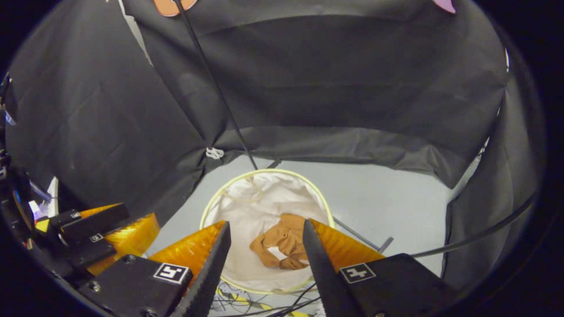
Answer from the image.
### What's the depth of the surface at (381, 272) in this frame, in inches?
2.5

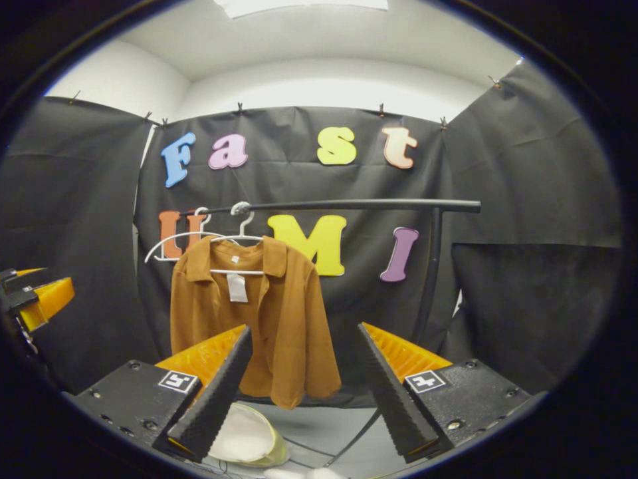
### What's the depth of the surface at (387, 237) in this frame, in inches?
37.5

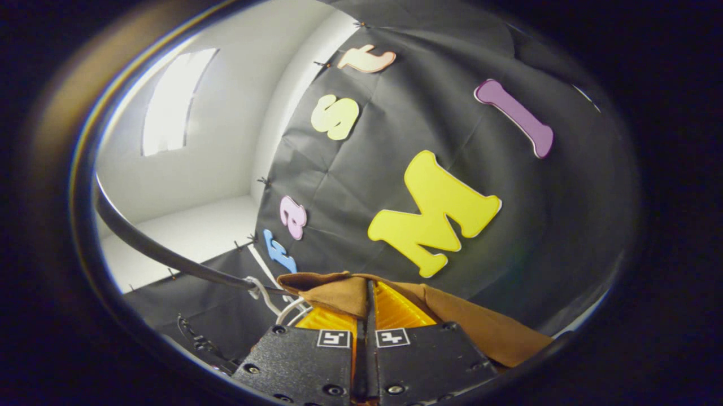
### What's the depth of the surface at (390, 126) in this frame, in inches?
21.1

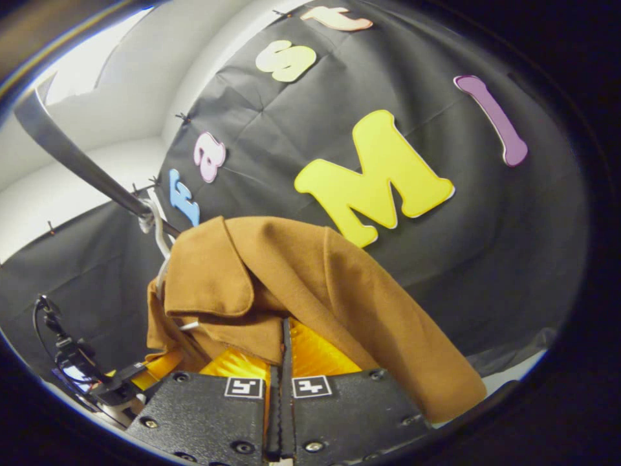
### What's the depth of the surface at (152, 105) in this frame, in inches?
47.9

